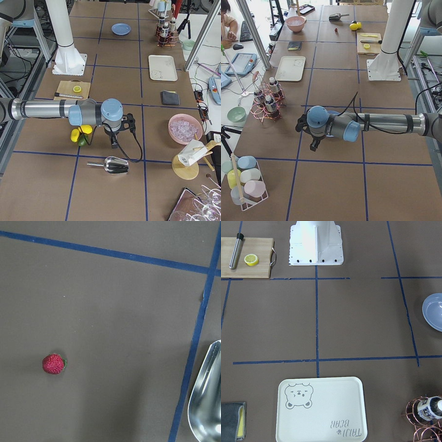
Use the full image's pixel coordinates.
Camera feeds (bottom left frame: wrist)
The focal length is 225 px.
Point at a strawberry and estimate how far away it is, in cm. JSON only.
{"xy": [54, 363], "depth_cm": 33.7}
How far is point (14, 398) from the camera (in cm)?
36.9
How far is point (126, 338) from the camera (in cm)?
34.7
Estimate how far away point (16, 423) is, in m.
0.37
